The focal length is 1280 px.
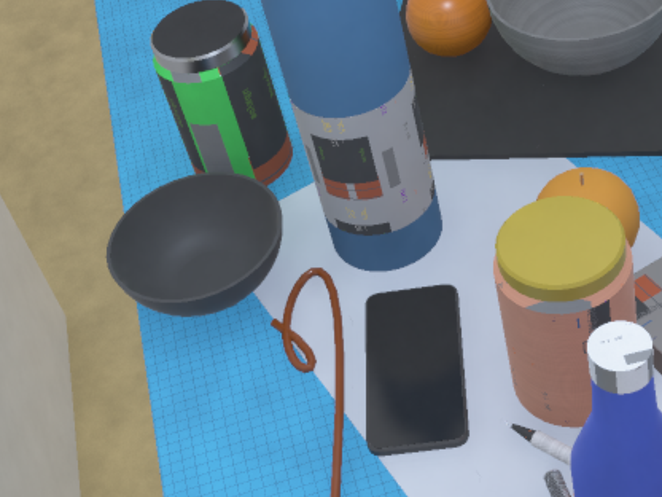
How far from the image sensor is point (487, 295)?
0.94 meters

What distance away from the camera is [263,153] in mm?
1045

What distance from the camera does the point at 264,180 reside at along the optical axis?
1.06 meters

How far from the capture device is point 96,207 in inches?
87.04

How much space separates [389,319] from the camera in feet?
3.06

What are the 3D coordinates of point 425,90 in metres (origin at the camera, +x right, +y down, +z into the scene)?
(0.082, -0.138, 1.110)

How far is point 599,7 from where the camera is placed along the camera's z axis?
3.691 ft

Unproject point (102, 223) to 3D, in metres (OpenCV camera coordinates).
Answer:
(-0.386, -0.042, 2.178)

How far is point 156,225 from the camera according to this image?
1.03 metres

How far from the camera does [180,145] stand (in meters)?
1.14

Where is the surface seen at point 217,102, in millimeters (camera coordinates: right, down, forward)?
(-88, -113, 996)

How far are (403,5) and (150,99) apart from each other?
9.97 inches

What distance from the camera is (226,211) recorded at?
3.378 ft

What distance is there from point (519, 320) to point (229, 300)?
24.9 centimetres
